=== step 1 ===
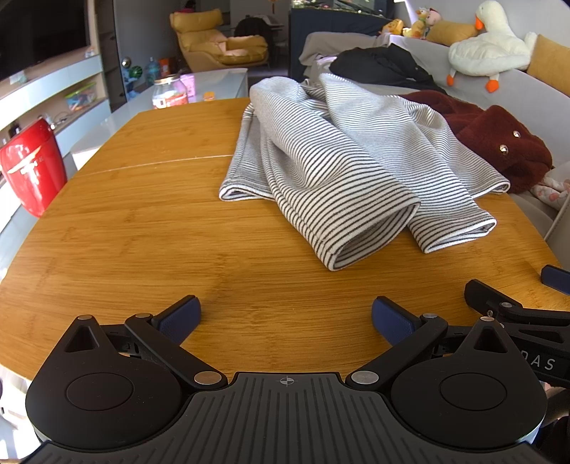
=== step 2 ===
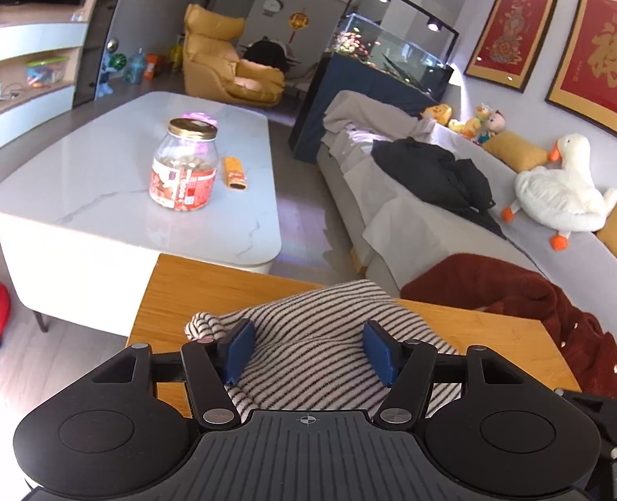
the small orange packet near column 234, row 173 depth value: 25.9 inches.
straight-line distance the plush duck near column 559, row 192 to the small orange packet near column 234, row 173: 48.4 inches.
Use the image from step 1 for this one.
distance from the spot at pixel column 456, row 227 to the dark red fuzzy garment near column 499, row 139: 14.1 inches.
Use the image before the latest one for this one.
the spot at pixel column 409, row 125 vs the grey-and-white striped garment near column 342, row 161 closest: The grey-and-white striped garment near column 342, row 161.
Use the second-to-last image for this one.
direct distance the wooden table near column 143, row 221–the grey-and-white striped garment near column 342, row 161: 7.0 inches.
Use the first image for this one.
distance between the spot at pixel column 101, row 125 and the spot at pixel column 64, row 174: 9.7 inches.
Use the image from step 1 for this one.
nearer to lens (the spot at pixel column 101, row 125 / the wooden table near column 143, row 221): The wooden table near column 143, row 221.
